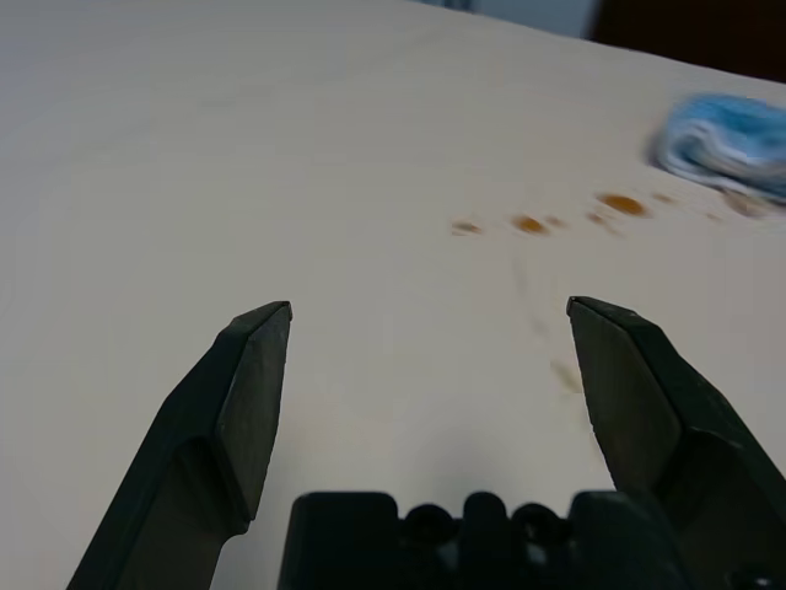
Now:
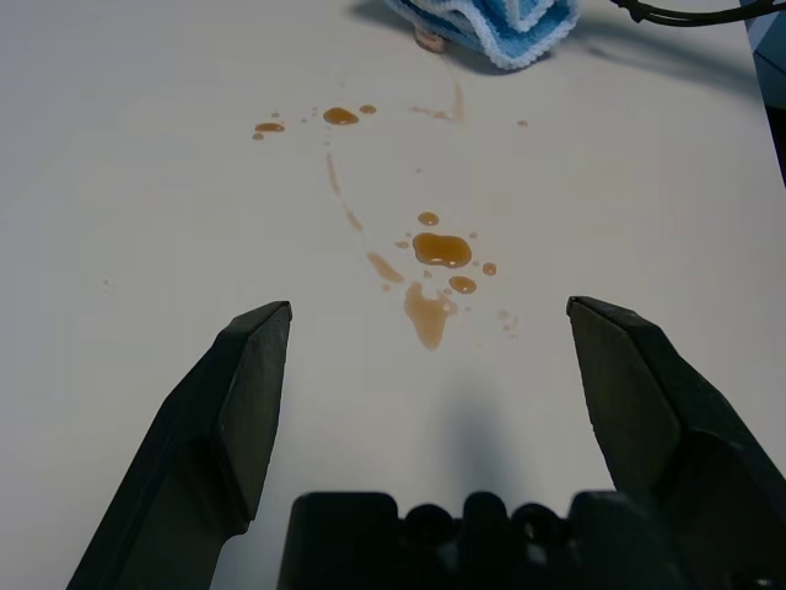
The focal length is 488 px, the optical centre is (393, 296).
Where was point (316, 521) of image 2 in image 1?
on the gripper
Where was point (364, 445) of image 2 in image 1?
hidden
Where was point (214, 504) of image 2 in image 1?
on the gripper
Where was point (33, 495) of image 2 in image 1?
hidden
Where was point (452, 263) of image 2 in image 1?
hidden
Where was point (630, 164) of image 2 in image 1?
out of view
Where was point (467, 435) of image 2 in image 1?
hidden
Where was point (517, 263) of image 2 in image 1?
hidden
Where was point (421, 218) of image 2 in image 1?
hidden
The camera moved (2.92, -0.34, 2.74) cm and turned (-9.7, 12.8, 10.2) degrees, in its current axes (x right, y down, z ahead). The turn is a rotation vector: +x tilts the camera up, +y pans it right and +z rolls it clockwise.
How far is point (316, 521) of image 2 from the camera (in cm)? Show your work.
In image 1: it moves with the camera, so can't triangulate
Depth ~ 6.4 cm
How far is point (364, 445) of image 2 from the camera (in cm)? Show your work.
In image 1: hidden, so can't triangulate
Depth ~ 17.1 cm
